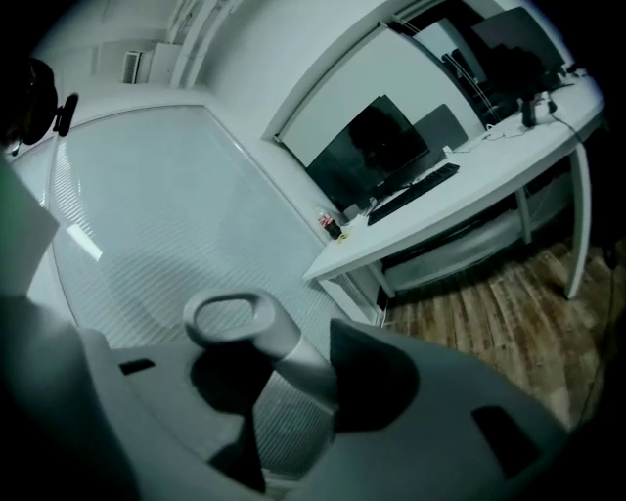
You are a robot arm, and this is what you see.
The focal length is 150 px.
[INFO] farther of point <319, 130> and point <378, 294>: point <378, 294>
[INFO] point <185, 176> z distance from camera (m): 0.565
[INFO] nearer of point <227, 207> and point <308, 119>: point <227, 207>
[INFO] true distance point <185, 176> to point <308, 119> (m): 0.981
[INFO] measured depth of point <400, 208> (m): 0.533
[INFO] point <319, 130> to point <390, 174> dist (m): 0.690
